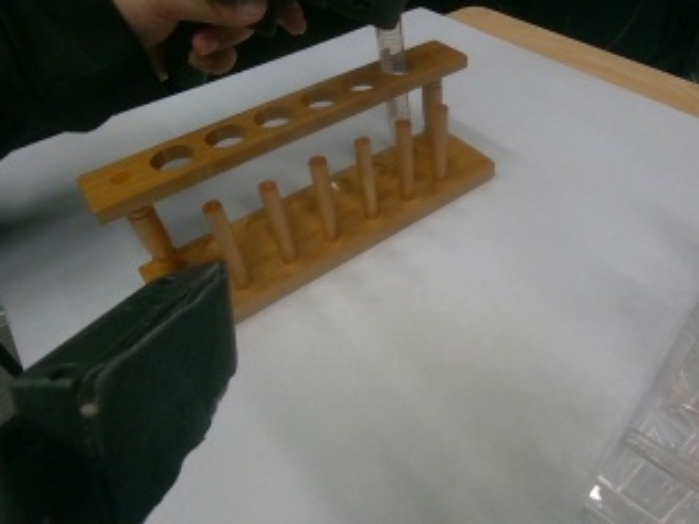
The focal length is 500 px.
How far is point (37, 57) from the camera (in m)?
0.250
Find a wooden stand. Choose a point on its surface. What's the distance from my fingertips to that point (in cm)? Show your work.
Where the fingertips would meet: at (462, 280), depth ~ 11.2 cm
Wooden stand: at (312, 227), depth ~ 31.8 cm
Forward = object depth - fingertip depth = 31.8 - 11.2 = 20.6 cm
Right of the fingertips ~ -8.1 cm
Down from the fingertips ~ -2.2 cm
Total distance = sqrt(forward**2 + right**2 + down**2) = sqrt(20.6**2 + (-8.1)**2 + (-2.2)**2) = 22.2 cm
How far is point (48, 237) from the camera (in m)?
0.344
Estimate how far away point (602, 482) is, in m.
0.185
